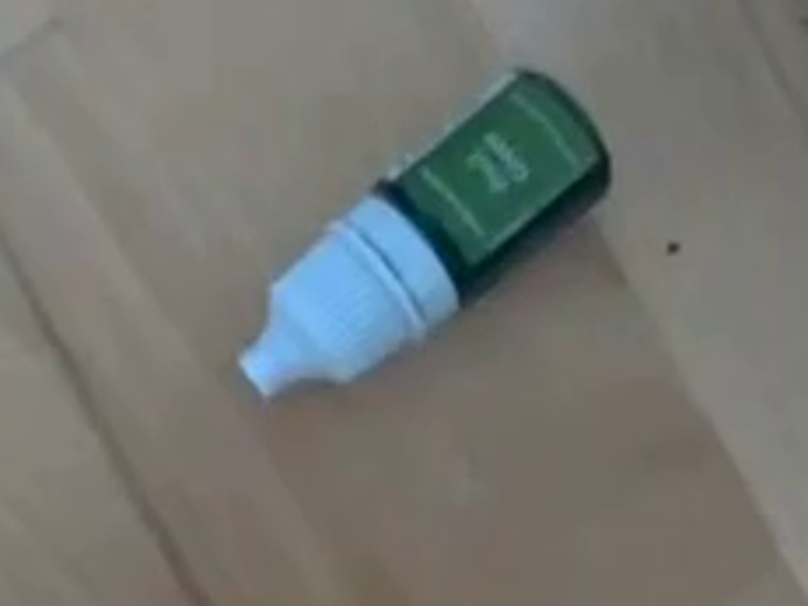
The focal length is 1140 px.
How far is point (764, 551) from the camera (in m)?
0.144
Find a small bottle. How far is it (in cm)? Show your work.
Location: (512, 176)
Endpoints: (255, 388), (581, 113)
Size in the image = √((581 − 255)² + (388 − 113)²) = 426 px
Real size ≈ 4.8 cm
Depth = focal length × real size ÷ size in the image = 1140 × 4.8 ÷ 426 = 12.8 cm
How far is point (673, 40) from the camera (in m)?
0.144
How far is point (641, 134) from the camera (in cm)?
14.4
